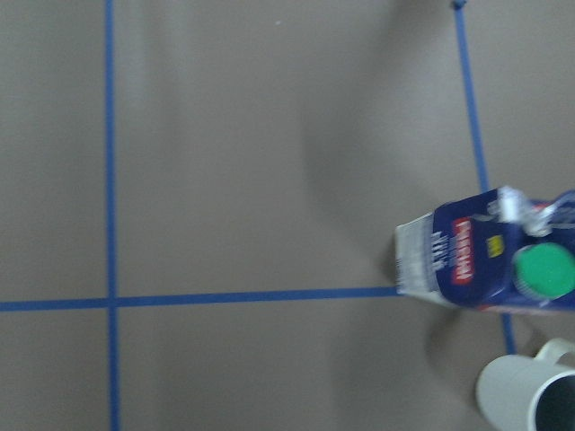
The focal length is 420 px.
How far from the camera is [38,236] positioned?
42.2 cm

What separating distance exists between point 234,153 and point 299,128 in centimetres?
7.3

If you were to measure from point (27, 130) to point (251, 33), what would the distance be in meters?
0.264

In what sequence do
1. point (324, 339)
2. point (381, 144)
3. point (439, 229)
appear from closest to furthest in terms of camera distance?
1. point (439, 229)
2. point (324, 339)
3. point (381, 144)

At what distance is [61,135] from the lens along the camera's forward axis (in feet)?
1.458

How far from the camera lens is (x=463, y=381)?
0.416 meters

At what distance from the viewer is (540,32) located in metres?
0.471

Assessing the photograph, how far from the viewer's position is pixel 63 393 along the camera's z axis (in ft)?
1.320

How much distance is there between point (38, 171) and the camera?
0.437 metres

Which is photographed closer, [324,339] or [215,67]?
[324,339]

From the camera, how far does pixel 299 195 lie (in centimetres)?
43.0

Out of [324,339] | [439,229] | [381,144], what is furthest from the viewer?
[381,144]

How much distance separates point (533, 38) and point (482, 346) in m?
0.346

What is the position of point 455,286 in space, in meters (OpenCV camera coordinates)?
(0.130, 0.054, 0.325)

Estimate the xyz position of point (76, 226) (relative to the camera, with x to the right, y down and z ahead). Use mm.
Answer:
(-214, 9, 424)

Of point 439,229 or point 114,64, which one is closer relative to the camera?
point 439,229

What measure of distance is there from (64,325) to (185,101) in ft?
0.849

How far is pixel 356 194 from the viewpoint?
43.1 centimetres

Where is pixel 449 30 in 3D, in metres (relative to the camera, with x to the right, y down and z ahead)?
(0.184, -0.213, 0.474)

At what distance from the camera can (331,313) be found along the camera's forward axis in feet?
1.365

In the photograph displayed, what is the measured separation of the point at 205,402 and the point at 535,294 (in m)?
0.303

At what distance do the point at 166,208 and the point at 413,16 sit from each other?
351mm

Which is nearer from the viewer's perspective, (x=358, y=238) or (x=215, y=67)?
(x=358, y=238)
